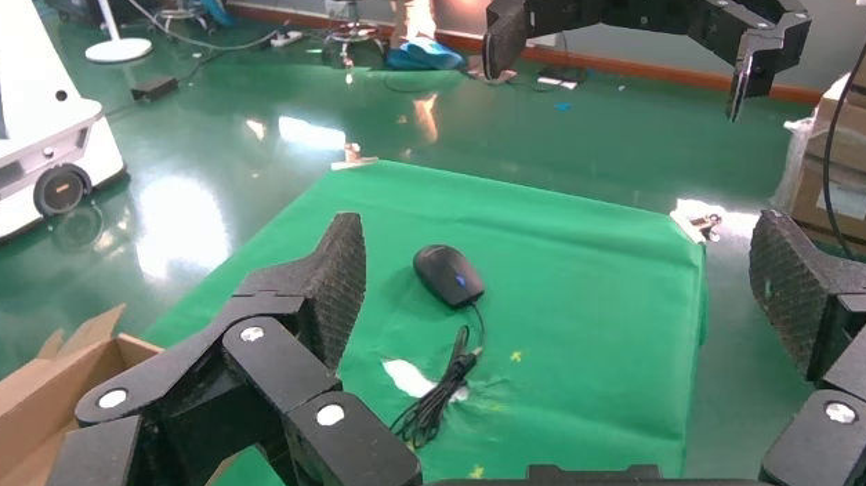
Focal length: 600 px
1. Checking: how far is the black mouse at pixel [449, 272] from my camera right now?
729 millimeters
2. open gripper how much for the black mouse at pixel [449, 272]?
61 millimeters
